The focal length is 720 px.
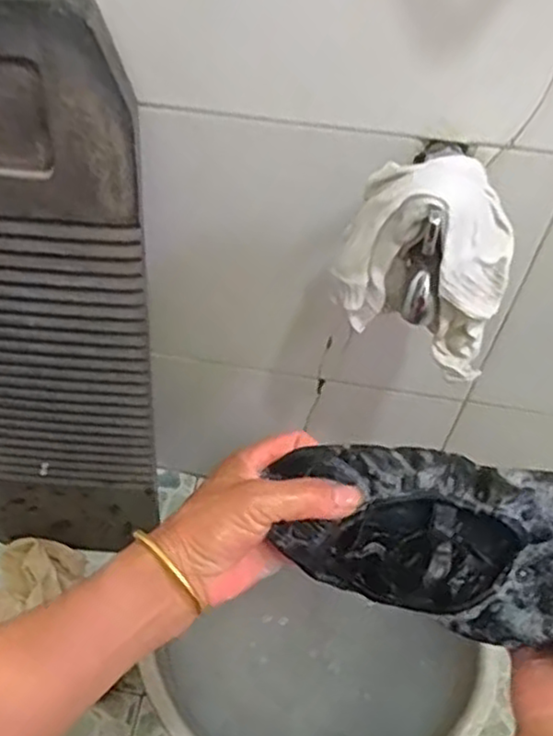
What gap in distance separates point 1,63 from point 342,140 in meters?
0.21

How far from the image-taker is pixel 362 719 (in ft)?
2.16

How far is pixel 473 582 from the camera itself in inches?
15.36

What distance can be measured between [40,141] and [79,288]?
0.376 ft

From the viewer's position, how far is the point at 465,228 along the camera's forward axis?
403 mm

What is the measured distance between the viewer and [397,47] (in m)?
0.46

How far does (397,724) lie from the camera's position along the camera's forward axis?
657mm

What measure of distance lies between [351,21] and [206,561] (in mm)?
304

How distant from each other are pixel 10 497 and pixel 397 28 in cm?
55.9

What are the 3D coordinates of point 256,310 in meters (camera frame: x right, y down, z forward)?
(-0.019, -0.043, 0.651)

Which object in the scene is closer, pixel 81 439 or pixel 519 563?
pixel 519 563

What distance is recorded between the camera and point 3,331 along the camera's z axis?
1.989 feet

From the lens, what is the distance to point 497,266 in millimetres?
425

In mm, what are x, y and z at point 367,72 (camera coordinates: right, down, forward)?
(50, -161, 472)

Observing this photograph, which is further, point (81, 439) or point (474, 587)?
point (81, 439)

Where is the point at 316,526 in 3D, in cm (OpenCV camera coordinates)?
(2.2, 8.9, 39.0)

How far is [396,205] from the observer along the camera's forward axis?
40.8 cm

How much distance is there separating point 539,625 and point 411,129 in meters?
0.31

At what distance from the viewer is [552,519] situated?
0.38 m

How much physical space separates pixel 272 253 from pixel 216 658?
39.6cm
